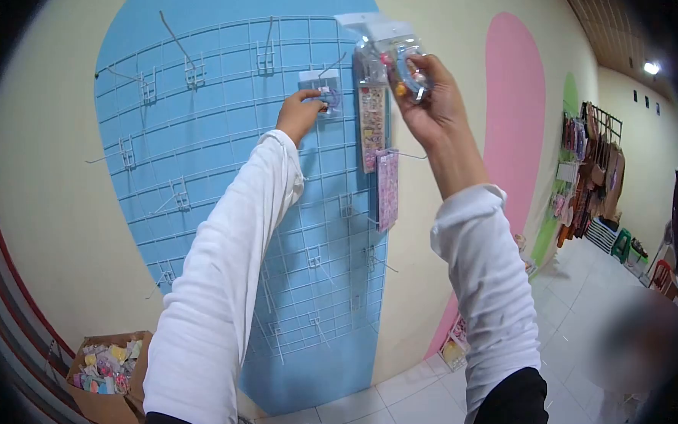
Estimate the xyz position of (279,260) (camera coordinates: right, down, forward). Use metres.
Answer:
(-0.146, 0.119, 0.553)

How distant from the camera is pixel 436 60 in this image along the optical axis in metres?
0.195

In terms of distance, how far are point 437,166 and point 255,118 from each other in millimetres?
353

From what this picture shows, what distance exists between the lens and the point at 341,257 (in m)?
0.623

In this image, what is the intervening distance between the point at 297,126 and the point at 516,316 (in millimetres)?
359

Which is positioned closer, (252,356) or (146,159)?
(146,159)

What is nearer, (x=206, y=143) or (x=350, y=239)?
(x=206, y=143)

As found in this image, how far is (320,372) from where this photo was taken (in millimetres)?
830

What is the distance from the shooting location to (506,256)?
18.9 centimetres

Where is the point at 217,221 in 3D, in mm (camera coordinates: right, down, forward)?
(-122, 9, 212)

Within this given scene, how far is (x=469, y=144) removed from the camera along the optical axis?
20.2cm

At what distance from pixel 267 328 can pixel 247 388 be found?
0.411m

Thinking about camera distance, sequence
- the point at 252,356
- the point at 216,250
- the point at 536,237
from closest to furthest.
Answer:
the point at 216,250
the point at 252,356
the point at 536,237

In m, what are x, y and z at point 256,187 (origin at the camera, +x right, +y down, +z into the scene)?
(-0.091, -0.027, 0.246)

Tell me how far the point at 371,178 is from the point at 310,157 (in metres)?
0.164

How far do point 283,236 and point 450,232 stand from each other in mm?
394

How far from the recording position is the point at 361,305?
2.417 feet

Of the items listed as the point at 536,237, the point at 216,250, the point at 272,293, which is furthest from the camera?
the point at 536,237

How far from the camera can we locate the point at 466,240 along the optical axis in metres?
0.211

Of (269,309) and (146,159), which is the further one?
(269,309)

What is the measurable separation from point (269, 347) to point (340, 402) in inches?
33.23

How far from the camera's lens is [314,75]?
398 mm

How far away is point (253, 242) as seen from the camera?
0.231m
